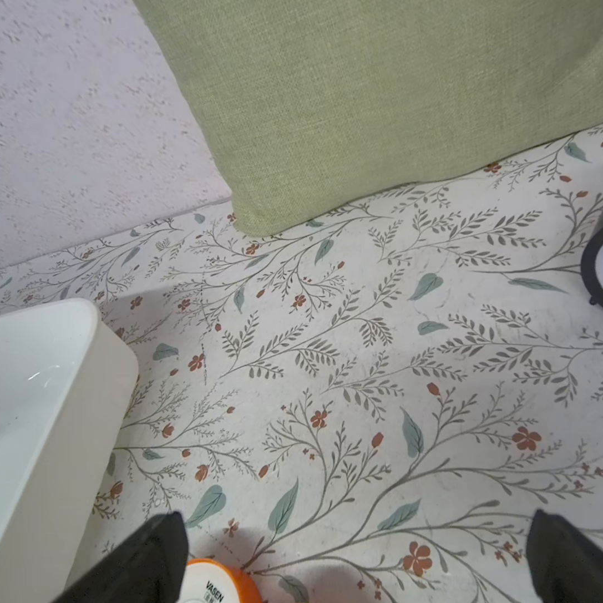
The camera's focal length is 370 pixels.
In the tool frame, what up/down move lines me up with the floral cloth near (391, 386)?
Down: 7.1 cm
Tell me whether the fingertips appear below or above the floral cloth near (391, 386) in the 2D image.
Below
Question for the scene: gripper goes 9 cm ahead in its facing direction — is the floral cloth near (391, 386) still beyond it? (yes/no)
Yes
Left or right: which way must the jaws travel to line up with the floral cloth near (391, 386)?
Right
